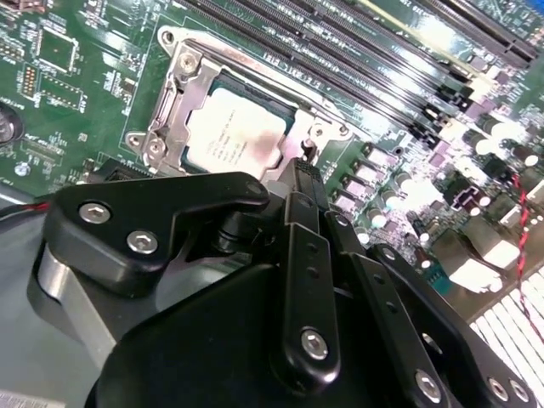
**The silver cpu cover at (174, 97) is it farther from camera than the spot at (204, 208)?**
Yes

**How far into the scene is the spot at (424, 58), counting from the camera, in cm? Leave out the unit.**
14.9

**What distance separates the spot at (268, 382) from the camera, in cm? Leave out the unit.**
6.1

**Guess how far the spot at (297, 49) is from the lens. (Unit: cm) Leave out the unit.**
14.9

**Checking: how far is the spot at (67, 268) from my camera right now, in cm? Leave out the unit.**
7.2

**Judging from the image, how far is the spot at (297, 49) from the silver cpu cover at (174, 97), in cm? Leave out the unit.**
6.0

